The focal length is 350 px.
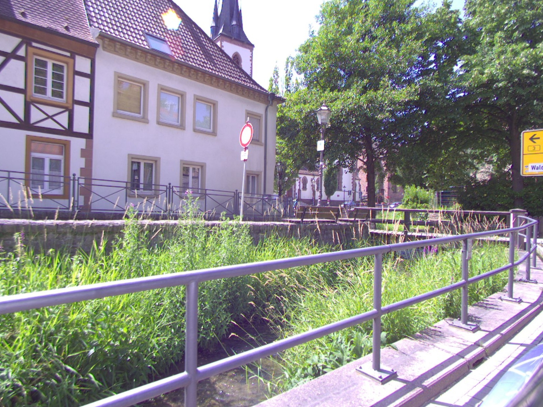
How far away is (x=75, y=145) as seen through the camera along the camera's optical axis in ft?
36.8

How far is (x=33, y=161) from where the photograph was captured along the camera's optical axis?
10538 mm

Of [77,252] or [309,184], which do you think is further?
[309,184]

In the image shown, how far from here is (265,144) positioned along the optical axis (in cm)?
1841

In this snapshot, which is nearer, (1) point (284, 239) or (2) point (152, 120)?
(1) point (284, 239)

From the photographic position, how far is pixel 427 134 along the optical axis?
21.1 meters

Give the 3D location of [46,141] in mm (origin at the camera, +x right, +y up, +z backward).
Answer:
(-7297, 1939, -10588)

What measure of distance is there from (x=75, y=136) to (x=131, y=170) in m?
2.47

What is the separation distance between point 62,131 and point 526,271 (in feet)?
42.7

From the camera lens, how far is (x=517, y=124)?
19312mm

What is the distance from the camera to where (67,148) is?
11052 mm

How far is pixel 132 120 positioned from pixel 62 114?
2460 mm

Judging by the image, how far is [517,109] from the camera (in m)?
19.0

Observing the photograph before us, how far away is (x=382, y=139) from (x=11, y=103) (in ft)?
68.4

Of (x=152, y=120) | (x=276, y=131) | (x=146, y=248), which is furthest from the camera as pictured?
(x=276, y=131)

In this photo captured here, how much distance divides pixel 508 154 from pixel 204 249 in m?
23.2

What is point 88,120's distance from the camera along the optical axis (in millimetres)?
11512

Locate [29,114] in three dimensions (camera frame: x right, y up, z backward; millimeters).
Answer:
(-7567, 2663, -10181)

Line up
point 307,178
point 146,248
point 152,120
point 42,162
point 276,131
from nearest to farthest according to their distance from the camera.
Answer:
1. point 146,248
2. point 42,162
3. point 152,120
4. point 276,131
5. point 307,178

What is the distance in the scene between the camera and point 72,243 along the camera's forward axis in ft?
16.8

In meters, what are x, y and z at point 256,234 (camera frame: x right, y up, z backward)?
(-0.35, -0.67, -7.85)

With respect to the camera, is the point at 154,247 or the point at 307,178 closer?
the point at 154,247

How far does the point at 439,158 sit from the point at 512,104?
5535 mm
